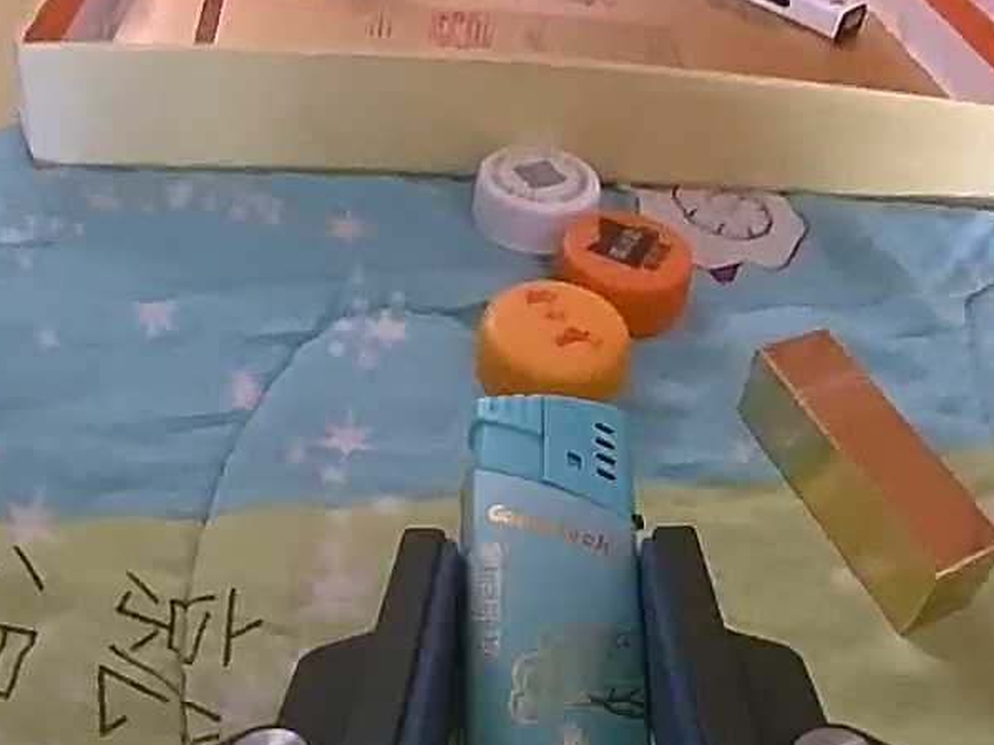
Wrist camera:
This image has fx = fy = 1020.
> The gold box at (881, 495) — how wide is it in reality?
2.4 centimeters
